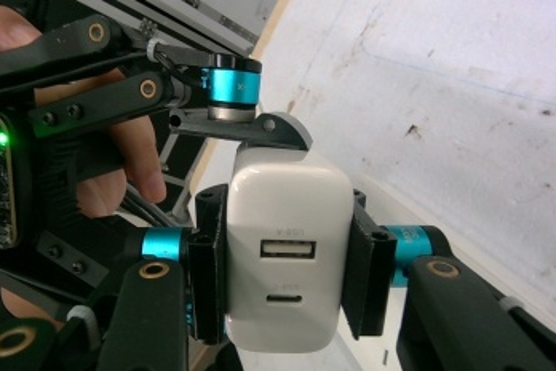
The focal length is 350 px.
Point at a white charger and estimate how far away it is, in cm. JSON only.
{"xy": [291, 195], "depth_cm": 8.3}
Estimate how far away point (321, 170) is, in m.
0.08
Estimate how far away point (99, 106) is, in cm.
11.7
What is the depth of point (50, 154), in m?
0.13
